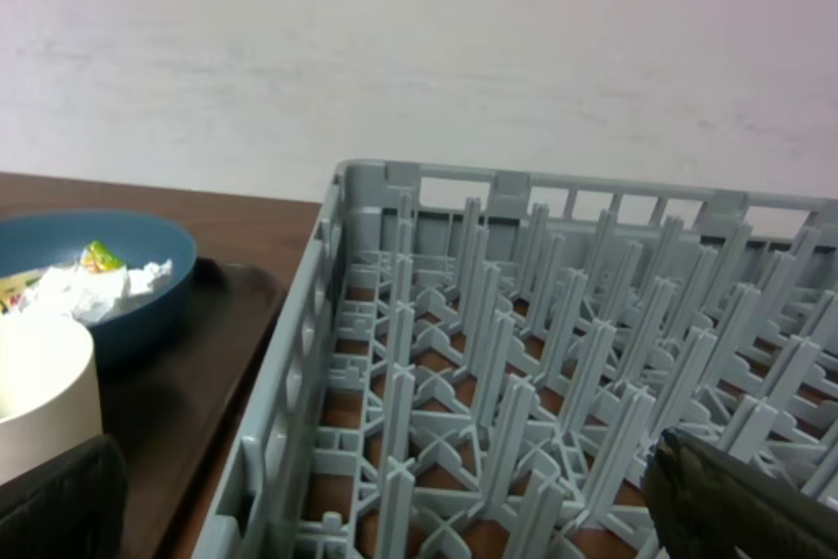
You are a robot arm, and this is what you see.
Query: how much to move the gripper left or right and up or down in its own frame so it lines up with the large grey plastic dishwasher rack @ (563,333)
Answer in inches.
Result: 4.7 inches right, then 3.9 inches down.
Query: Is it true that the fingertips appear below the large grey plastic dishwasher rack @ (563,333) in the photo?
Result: Yes.
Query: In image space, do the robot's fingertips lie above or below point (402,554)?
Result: Above.
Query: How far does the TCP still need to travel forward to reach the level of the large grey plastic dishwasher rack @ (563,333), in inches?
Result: 9.0 inches.
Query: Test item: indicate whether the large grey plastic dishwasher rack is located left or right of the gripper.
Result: Right.
